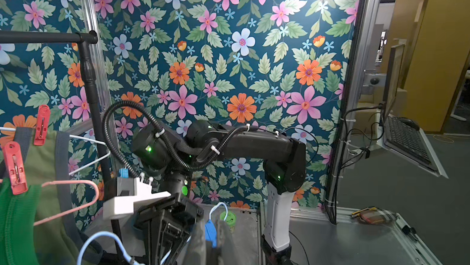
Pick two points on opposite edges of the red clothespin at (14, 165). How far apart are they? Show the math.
Actual span ≈ 5.8 cm
Opposite edges: (10, 142), (20, 194)
Span in the image = sqrt((20 - 10)^2 + (194 - 142)^2) = 53 px
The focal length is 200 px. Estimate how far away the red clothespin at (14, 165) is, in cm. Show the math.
Distance from the camera = focal length * actual span / span in the image = 200 * 5.8 / 53 = 21.9 cm
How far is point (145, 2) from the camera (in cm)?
77.5
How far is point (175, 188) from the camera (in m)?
0.34
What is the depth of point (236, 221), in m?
0.87
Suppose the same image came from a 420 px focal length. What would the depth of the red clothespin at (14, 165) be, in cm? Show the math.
Distance from the camera = focal length * actual span / span in the image = 420 * 5.8 / 53 = 46.0 cm
